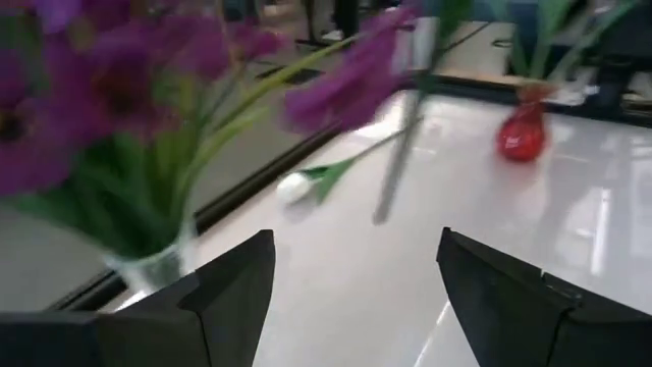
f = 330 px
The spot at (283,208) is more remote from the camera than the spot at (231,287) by 35.6 cm.
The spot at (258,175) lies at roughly 46.3 cm from the camera.
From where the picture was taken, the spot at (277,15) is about 489.7 cm away.
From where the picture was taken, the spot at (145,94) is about 9.3 cm away.
